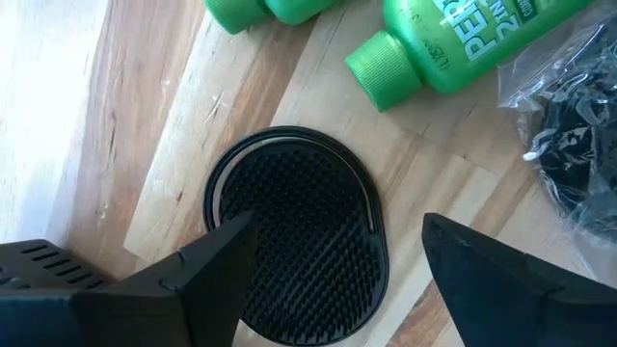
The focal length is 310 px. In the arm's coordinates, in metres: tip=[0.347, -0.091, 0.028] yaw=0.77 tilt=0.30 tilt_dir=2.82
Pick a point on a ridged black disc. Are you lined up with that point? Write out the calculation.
Ridged black disc: pixel (287, 174)
Going straight down, the gripper lands at: (342, 216)
Gap right in the picture ≈ -0.023 m
Gap up in the picture ≈ 0.018 m
Picture right, in the arm's axes = (cos(yaw), sin(yaw)) = (cos(0.77), sin(0.77)) = (0.718, 0.696)
Picture up, in the arm's axes = (-sin(yaw), cos(yaw)) = (-0.696, 0.718)
Move = gap right × picture right + gap up × picture up = -0.023 × (0.718, 0.696) + 0.018 × (-0.696, 0.718) = (-0.029, -0.003) m
New position = tip + move = (0.347, -0.091) + (-0.029, -0.003) = (0.318, -0.094) m
Length of the move = √((-0.029)² + (-0.003)²) = 0.029 m
Lined up (within 0.02 m)? 0.029 ≥ 0.02, so no
